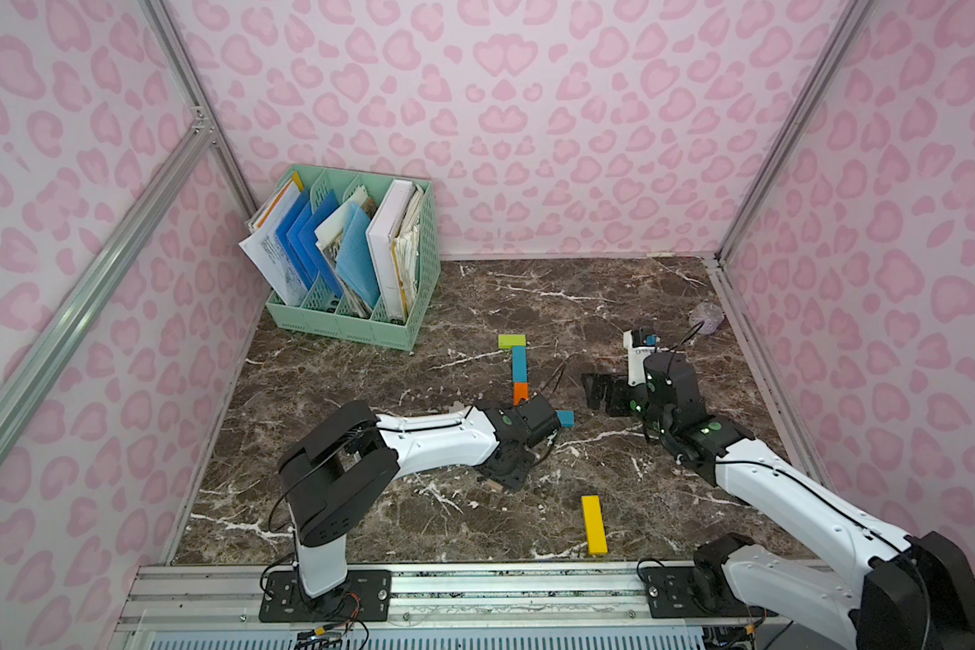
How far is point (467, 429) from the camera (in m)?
0.590
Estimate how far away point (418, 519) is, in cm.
83.1
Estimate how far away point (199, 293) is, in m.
0.958
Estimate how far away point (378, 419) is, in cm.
51.2
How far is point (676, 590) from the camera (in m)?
0.746
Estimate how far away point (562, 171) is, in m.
1.083
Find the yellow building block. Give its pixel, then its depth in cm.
(593, 513), 82.3 cm
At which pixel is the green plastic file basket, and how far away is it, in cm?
(348, 254), 92.5 cm
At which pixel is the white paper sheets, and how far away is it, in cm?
(263, 246), 94.8 cm
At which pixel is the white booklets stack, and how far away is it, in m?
(392, 230), 0.907 m
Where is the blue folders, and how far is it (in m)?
(296, 237), 0.980 m
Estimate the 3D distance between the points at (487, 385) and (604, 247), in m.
0.528
